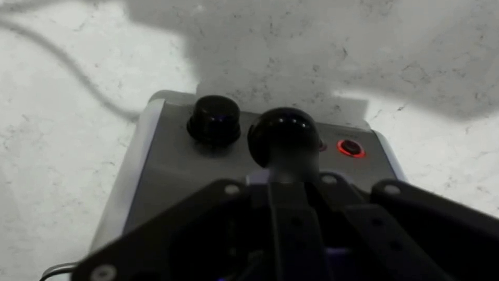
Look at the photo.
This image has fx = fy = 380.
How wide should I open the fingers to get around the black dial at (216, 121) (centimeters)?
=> 2.7 cm.
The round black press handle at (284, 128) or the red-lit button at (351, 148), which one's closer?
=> The round black press handle.
